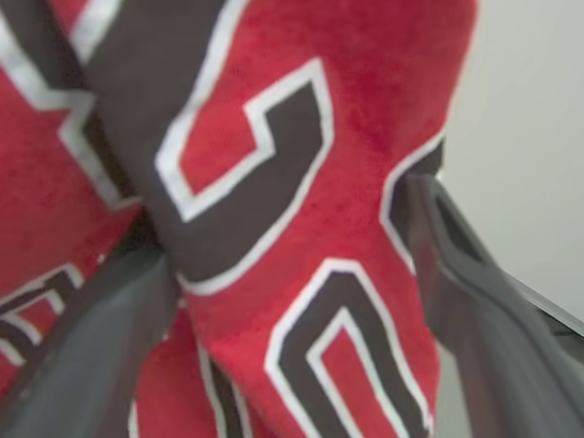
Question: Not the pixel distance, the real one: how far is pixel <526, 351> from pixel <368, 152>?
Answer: As the crow flies, pixel <526, 351> to pixel <368, 152> is 46 millimeters.

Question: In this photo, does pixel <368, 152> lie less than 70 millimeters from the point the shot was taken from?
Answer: no

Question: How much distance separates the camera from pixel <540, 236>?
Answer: Pixel <540, 236> has a depth from the camera of 659 millimeters.

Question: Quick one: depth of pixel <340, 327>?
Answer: Seen from the camera, pixel <340, 327> lies at a depth of 113 millimeters.

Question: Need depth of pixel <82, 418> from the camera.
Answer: Pixel <82, 418> is at a depth of 66 millimeters.

